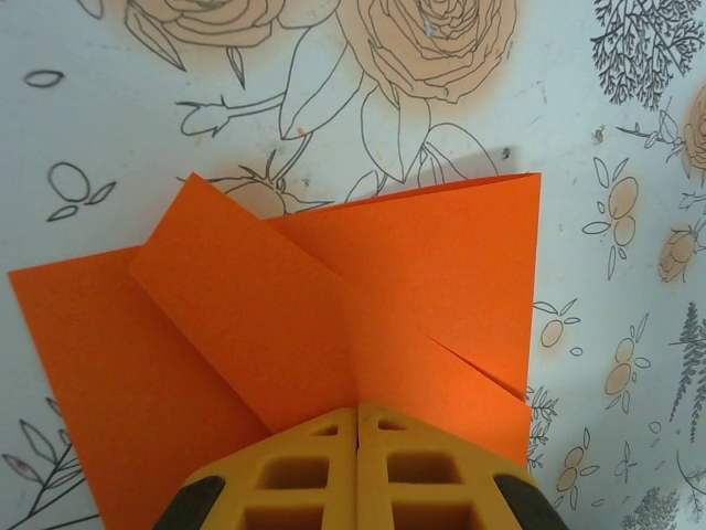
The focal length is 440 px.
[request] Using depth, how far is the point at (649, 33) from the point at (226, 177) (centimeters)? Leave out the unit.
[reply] 11.1
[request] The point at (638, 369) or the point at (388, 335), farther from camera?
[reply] point at (638, 369)
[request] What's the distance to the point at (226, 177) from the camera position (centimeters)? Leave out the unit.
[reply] 7.0
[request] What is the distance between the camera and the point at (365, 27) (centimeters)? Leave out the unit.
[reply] 7.5
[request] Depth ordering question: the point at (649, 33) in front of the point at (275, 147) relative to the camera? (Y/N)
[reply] N
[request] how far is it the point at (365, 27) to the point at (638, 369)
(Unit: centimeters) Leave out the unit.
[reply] 14.1
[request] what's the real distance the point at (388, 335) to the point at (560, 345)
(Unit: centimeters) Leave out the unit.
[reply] 6.2
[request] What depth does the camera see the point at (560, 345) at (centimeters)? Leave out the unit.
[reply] 12.2
